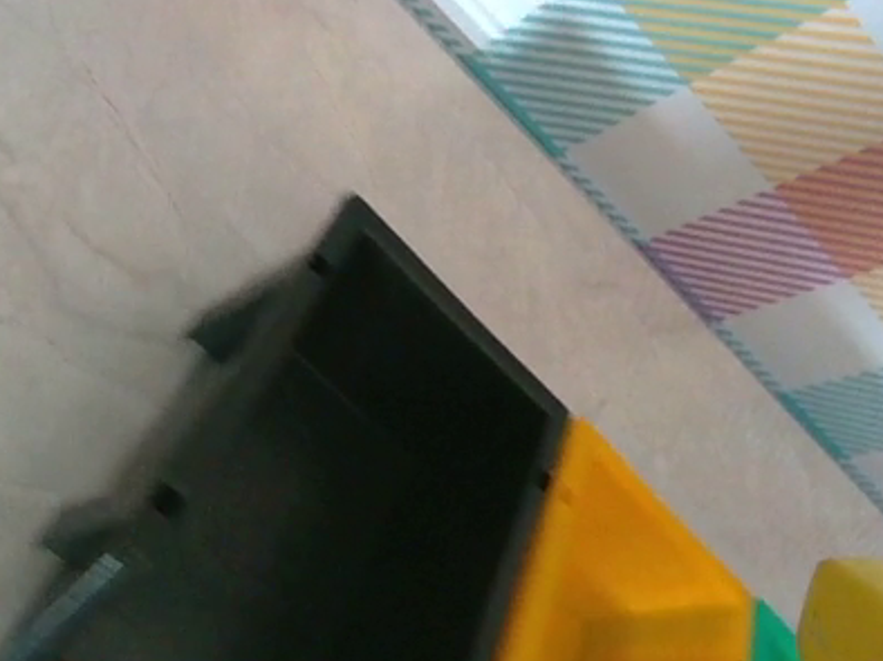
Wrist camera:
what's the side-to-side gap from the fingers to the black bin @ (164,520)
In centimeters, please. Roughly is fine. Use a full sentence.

To line the gripper up with the black bin @ (164,520), it needs to move 5 cm to the left.

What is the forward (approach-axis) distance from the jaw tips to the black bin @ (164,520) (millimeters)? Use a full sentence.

The along-axis distance from the fingertips to the black bin @ (164,520) works out to 110 mm.

